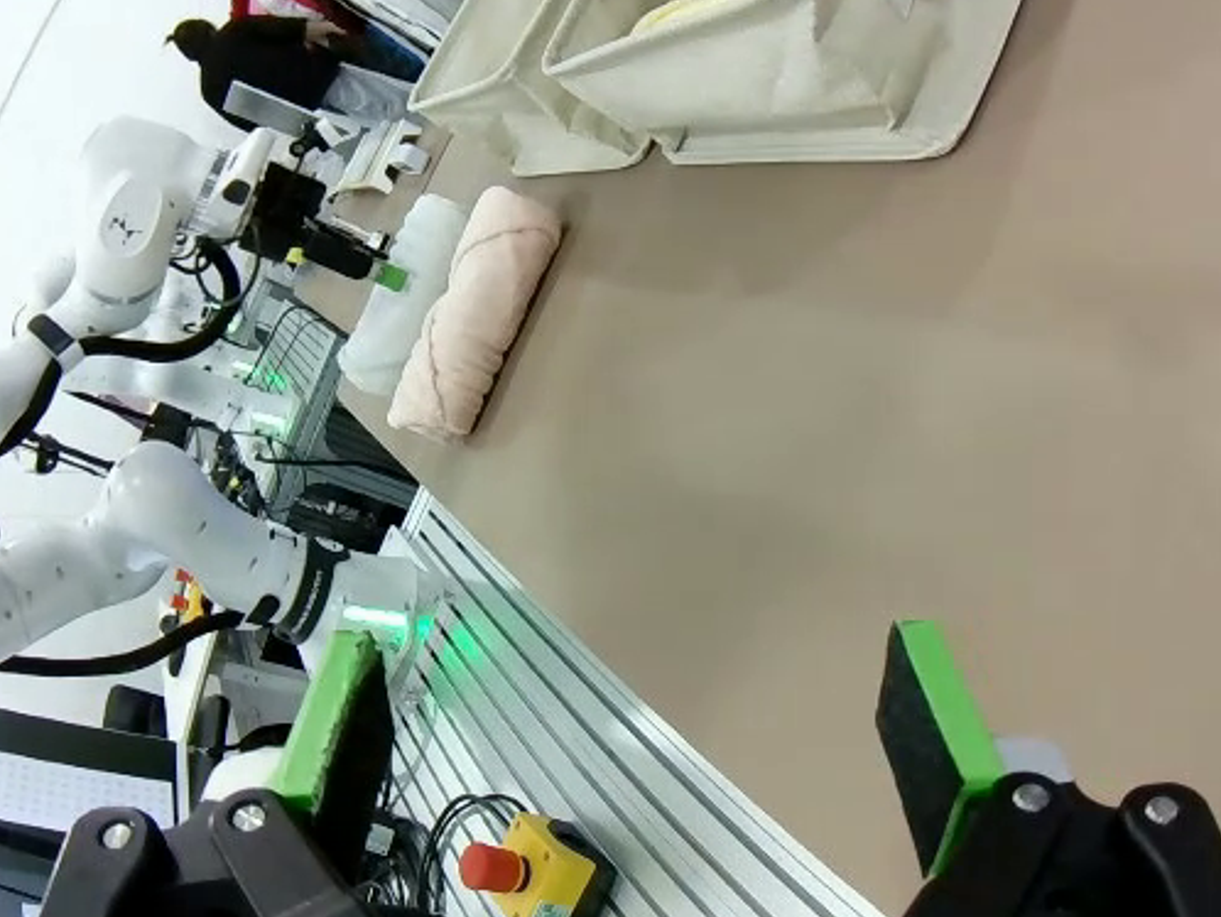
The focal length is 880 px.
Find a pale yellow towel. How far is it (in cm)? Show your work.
Pixel: (511, 236)
Opposite edges: (425, 432), (528, 199)
Size in the image = sqrt((528 - 425)^2 + (432 - 199)^2) = 255 px
Real size: about 20.9 cm
Depth = focal length * real size / size in the image = 880 * 20.9 / 255 = 72.1 cm
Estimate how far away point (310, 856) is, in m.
0.08
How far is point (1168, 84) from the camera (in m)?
0.31
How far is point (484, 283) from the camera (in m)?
0.69
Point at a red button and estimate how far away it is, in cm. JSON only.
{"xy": [489, 869], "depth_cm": 59.6}
